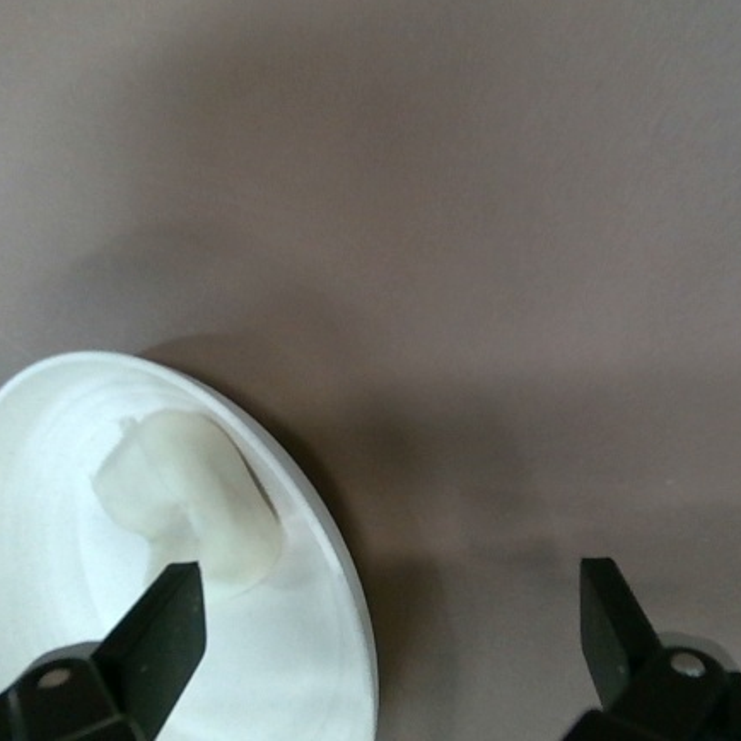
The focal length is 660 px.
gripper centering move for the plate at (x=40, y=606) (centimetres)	left by 13.8, down by 5.3
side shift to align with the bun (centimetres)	left by 6.4
